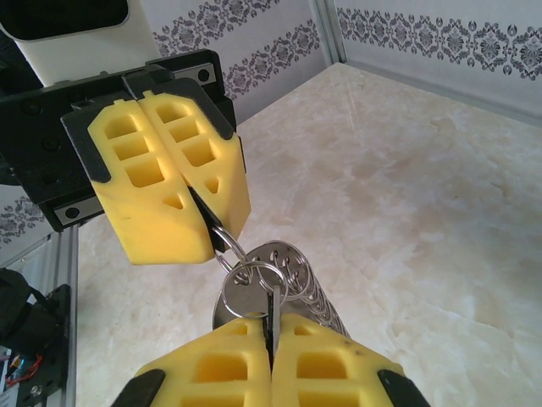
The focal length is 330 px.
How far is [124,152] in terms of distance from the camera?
0.372 feet

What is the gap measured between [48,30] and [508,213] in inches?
17.32

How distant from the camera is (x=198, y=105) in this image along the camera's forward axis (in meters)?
0.13

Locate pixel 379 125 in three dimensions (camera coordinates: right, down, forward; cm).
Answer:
(18.6, -14.0, 56.8)

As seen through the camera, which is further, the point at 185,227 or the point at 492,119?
the point at 492,119

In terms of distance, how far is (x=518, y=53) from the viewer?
44.8 centimetres

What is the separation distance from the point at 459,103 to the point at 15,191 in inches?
33.51

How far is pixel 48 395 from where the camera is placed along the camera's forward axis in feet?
1.46

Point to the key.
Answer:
[273, 308]

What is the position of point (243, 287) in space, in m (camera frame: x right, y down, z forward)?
(-0.008, 0.023, 0.098)

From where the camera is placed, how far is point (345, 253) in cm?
42.3

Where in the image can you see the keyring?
(293,267)

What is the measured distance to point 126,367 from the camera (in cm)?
42.9

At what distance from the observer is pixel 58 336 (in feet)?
1.65

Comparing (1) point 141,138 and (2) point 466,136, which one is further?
(2) point 466,136

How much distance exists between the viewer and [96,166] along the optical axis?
0.348ft

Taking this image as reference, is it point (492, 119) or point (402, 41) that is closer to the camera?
point (492, 119)

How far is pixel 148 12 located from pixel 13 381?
0.65 metres

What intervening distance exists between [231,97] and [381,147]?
39.8cm
